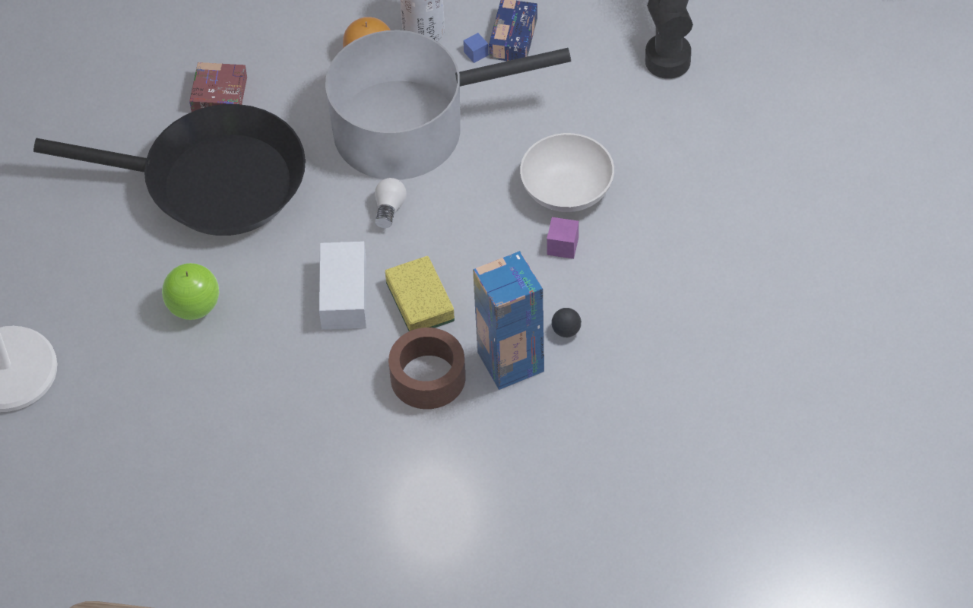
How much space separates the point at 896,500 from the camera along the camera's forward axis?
3541 millimetres

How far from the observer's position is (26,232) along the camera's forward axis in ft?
12.627

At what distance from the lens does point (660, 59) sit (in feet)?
13.004

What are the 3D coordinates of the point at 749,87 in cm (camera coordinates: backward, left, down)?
(-397.3, -40.2, -33.3)

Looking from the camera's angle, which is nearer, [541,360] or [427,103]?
[541,360]

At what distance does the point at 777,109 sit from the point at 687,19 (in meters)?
0.201

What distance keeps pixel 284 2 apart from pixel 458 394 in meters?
0.799

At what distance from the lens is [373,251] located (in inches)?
150.05

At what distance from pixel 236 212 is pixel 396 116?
0.294 m

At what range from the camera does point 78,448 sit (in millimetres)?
3627

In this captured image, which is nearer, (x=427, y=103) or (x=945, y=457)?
(x=945, y=457)

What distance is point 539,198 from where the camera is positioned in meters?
3.799

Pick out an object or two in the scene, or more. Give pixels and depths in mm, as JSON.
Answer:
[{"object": "box", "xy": [343, 285], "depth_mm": 3717}, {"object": "bowl", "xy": [567, 172], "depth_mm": 3881}]

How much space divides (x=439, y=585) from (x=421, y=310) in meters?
0.433

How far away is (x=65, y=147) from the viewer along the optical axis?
3.855 meters

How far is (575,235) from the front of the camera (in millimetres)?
3772

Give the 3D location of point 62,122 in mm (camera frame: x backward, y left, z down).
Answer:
(-3970, 649, -278)
